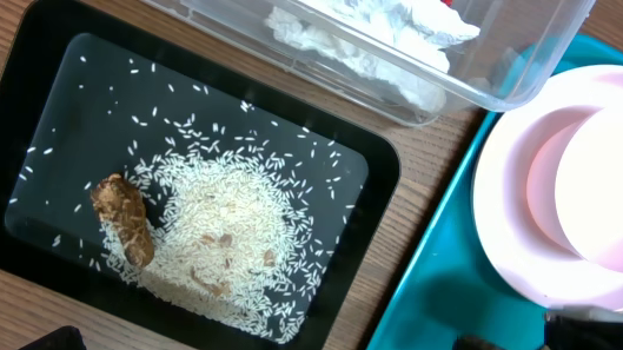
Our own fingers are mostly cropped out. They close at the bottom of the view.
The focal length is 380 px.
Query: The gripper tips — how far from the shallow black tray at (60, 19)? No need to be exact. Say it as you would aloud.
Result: Twenty-eight centimetres.
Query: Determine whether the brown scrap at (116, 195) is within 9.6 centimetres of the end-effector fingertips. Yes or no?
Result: No.
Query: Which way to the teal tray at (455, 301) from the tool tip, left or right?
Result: Right.
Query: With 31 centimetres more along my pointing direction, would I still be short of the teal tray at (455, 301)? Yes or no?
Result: No.
